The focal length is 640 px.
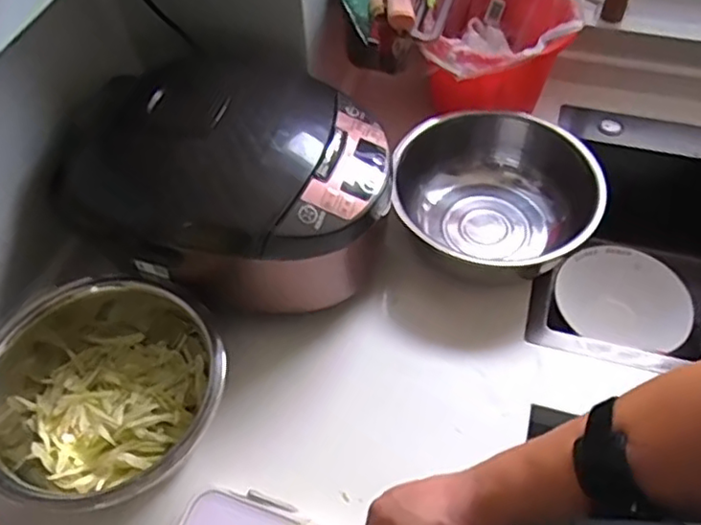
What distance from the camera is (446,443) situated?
2.347 ft

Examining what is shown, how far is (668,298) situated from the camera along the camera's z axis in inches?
39.79

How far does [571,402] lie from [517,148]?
1.175ft

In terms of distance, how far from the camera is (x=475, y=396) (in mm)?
747

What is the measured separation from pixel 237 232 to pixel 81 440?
11.05 inches

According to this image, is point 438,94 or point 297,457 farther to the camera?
point 438,94

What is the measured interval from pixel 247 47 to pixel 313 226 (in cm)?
29.9

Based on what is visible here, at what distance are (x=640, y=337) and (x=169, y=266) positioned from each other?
769 millimetres

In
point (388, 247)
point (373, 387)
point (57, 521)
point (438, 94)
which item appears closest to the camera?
point (57, 521)

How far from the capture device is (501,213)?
2.991 feet

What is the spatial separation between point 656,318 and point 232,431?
0.710 m

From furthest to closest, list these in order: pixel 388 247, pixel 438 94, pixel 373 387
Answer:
pixel 438 94
pixel 388 247
pixel 373 387

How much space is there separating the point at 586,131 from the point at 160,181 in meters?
0.710

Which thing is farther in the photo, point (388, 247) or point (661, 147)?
point (661, 147)

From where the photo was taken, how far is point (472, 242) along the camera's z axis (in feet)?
2.907

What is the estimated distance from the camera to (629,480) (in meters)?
0.422

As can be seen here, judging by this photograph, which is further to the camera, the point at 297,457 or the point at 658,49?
the point at 658,49

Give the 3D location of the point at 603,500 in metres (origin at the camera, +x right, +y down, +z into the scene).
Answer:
(0.169, 0.158, 0.427)

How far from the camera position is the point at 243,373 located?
2.378 feet

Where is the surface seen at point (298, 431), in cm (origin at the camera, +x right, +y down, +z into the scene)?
(-5.7, 18.6, 70.5)

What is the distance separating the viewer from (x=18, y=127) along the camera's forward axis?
81.3cm

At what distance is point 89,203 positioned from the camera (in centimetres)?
67.1

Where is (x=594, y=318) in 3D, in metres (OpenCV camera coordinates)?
(0.409, 0.094, 1.075)
